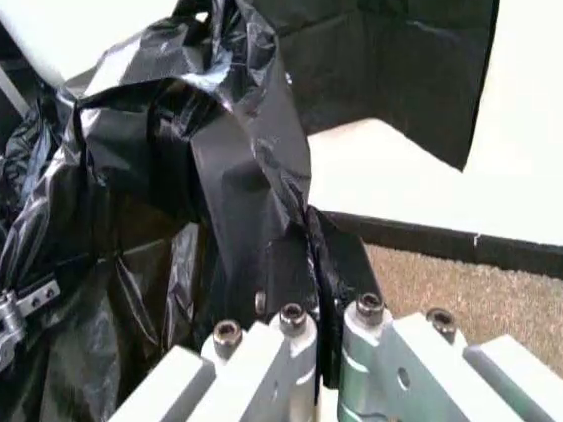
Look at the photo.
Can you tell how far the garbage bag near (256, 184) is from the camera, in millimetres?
134mm
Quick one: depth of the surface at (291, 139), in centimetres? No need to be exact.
13cm
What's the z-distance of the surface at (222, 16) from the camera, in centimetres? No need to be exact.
14cm
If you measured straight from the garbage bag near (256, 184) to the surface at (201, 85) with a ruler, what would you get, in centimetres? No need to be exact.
4cm
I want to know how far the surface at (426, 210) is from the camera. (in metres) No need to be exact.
0.51m
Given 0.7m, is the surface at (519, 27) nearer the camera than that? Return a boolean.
true
